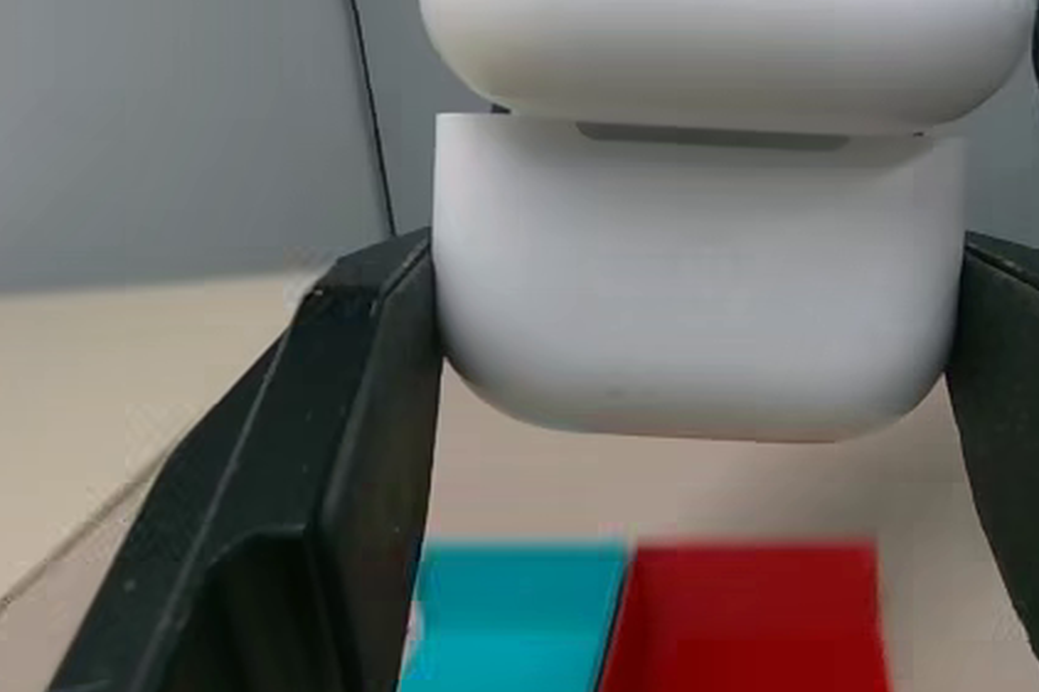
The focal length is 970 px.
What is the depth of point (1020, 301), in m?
0.080
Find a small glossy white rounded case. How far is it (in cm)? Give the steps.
Pixel: (705, 237)
Opposite edges: (437, 139), (963, 167)
Size in pixels = √((963 − 437)² + (167 − 139)²) = 527 px
Real size ≈ 4.8 cm
Depth = focal length × real size / size in pixels = 970 × 4.8 / 527 = 8.8 cm
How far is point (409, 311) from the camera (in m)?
0.087
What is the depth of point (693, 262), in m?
0.088
